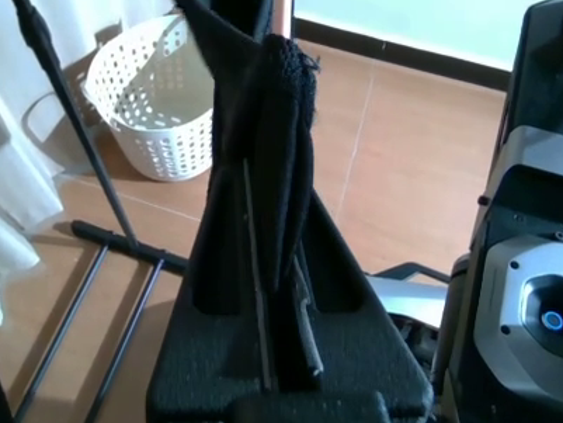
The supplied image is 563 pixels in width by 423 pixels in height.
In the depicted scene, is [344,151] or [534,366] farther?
[344,151]

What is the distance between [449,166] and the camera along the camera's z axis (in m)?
1.516

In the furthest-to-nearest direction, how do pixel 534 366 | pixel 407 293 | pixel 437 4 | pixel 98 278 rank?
pixel 437 4
pixel 98 278
pixel 407 293
pixel 534 366

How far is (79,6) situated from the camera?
108.3 cm

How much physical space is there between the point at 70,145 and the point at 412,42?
3.882ft

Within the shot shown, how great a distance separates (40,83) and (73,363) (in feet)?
2.345

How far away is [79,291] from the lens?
1.221 m

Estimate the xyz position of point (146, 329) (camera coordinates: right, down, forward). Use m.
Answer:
(-0.360, 0.314, 1.192)

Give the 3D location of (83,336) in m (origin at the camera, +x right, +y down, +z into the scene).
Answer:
(-0.528, 0.334, 1.175)

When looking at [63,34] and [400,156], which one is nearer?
[63,34]

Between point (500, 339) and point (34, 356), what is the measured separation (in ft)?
3.748

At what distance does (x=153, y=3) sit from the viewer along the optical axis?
4.883ft

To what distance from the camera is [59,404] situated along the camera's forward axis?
43.32 inches

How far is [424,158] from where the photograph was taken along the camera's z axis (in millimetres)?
1521

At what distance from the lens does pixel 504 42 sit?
1550mm

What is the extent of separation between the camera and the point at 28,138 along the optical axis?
3.737 feet

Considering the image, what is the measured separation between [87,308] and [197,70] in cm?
77.2

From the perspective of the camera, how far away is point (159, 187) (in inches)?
53.61

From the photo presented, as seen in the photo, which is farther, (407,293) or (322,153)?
(322,153)

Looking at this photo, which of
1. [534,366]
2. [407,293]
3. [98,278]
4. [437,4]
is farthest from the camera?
[437,4]

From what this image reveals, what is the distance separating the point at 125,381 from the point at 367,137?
1.036 metres

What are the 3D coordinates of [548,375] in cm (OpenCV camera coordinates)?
(21.1, 13.1, 39.6)

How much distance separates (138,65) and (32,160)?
0.432 meters
